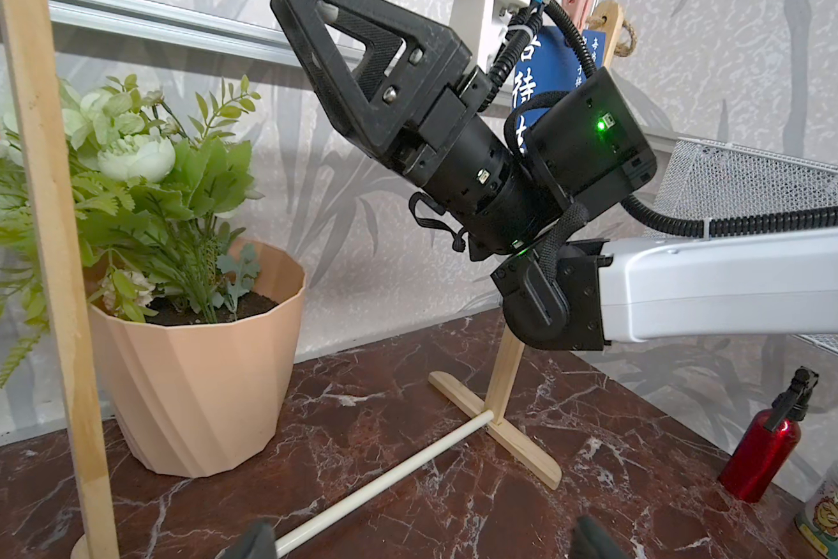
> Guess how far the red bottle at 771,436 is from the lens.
About 0.522 metres from the camera.
